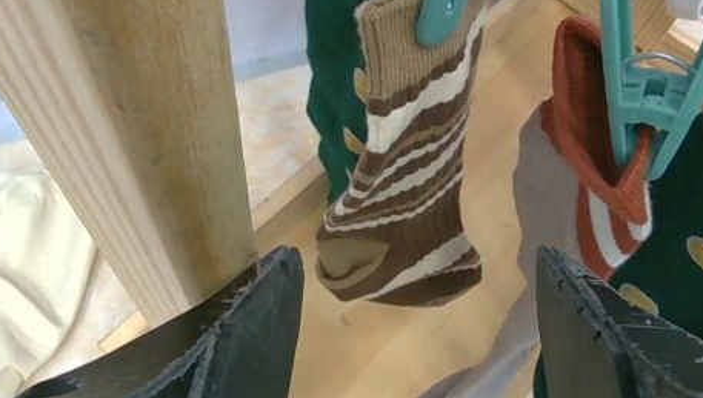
Q: Between the point at 231,33 and the point at 416,363, which is nearer the lens?
A: The point at 416,363.
Q: Work out how far the point at 517,20 is from the point at 231,33. Use centimeters.
A: About 28.3 cm.
Q: Which one is more distant from the lens: the point at 223,368 or the point at 517,20?
A: The point at 517,20.
Q: Is the point at 249,154 or is the point at 446,22 the farther one from the camera?
A: The point at 249,154.
Q: Looking at this photo, what's the depth of the point at 631,226? Use centimeters.
A: About 16.8 cm.
